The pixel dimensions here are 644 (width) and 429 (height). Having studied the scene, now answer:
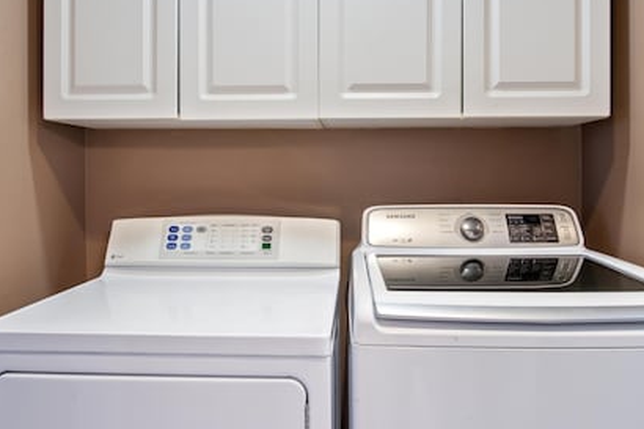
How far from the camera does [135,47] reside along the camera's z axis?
4.47ft

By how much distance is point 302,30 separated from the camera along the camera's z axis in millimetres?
1337

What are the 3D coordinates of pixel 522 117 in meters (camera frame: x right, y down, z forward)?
(0.55, -0.27, 1.35)

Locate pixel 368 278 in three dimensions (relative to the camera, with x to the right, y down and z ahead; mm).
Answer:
(105, 144, 1131)

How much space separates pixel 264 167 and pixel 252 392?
93 cm

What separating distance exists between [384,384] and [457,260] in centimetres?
58

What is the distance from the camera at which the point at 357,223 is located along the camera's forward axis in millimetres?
1701

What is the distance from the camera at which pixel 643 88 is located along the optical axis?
1.24 metres

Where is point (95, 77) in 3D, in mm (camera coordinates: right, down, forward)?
(-637, -385, 1377)

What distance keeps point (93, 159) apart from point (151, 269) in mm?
497

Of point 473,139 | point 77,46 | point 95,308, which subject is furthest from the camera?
point 473,139

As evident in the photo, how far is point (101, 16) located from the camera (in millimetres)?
1356

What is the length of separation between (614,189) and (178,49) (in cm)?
131

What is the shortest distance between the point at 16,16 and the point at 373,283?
1190mm

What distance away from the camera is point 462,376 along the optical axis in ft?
2.90

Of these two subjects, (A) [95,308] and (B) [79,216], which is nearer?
(A) [95,308]

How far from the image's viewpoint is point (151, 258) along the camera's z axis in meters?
1.55

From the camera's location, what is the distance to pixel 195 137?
1.71 metres

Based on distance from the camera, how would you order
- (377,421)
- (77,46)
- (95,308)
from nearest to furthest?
(377,421) → (95,308) → (77,46)

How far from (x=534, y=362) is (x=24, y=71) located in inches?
57.2

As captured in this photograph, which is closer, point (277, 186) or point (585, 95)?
point (585, 95)

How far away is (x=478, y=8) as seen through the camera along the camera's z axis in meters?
1.30

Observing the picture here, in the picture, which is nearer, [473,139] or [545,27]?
[545,27]
